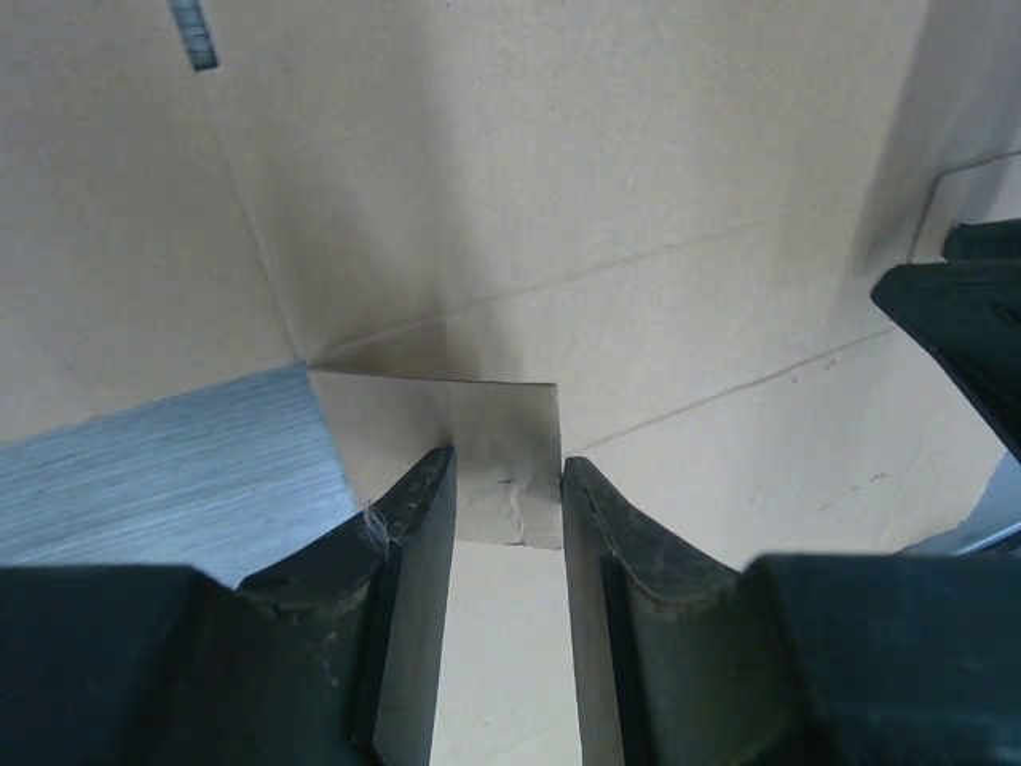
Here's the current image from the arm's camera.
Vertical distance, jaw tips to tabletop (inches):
1
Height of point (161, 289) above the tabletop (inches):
0
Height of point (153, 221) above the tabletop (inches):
0
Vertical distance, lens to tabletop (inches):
5
